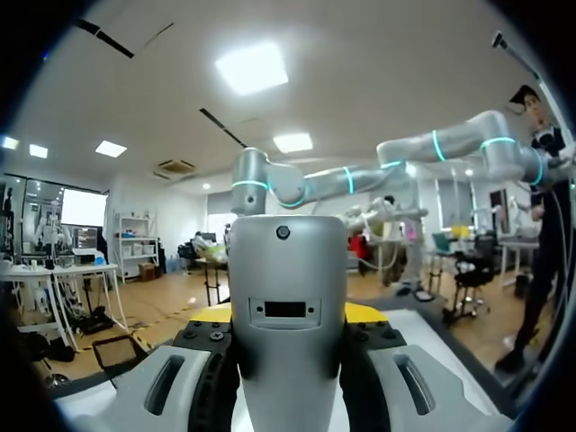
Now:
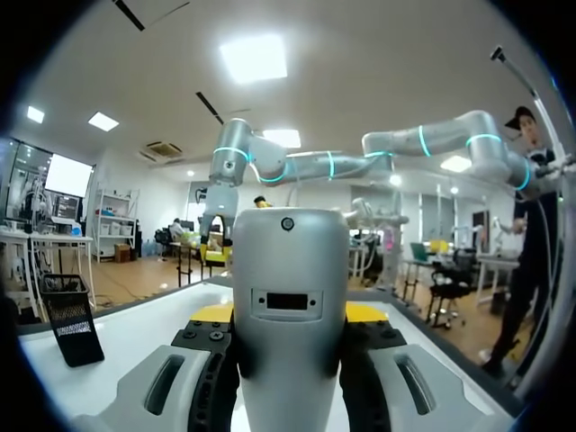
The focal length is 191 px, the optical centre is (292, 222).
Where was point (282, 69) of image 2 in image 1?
[282, 76]
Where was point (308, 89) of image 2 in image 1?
[311, 91]
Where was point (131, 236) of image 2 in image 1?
[154, 254]
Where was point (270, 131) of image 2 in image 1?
[280, 138]
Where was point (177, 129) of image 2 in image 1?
[187, 146]
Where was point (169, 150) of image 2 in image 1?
[182, 167]
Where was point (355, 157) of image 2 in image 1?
[371, 169]
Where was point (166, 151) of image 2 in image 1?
[178, 168]
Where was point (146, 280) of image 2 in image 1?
[173, 295]
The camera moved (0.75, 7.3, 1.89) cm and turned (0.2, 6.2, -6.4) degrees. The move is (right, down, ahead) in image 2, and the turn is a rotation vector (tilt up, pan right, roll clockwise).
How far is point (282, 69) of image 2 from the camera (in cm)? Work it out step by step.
Same point in image 1: (282, 76)
Lens distortion: too large to triangulate
Depth: about 148.8 cm
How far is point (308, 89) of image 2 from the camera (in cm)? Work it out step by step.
Same point in image 1: (311, 91)
Lens distortion: too large to triangulate
Depth: about 190.3 cm
